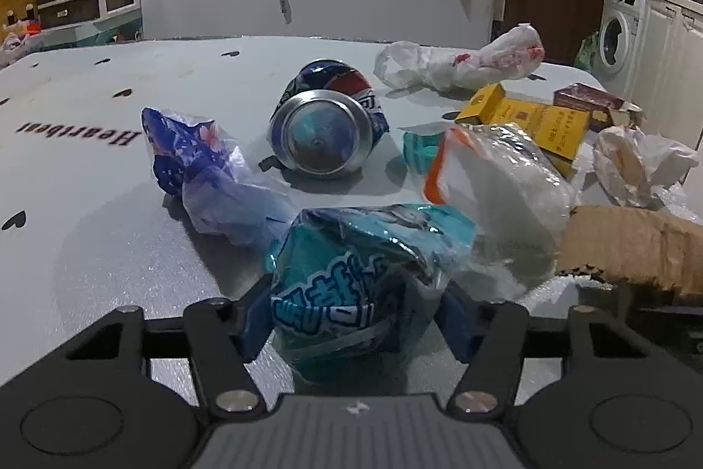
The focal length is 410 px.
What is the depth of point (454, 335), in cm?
10.7
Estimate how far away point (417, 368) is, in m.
0.159
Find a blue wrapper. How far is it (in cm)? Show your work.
Position in the image: (362, 279)
Edge pixels: (271, 291), (447, 281)
Apparent span = √((447 − 271)² + (291 − 281)²) = 176 px
Actual span ≈ 5.6 cm
Distance = focal length × actual span ÷ apparent span = 410 × 5.6 ÷ 176 = 13.0 cm
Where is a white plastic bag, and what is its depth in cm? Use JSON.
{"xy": [515, 53], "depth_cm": 36.9}
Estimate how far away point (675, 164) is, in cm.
23.8
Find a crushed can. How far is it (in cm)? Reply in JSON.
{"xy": [328, 122], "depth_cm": 25.5}
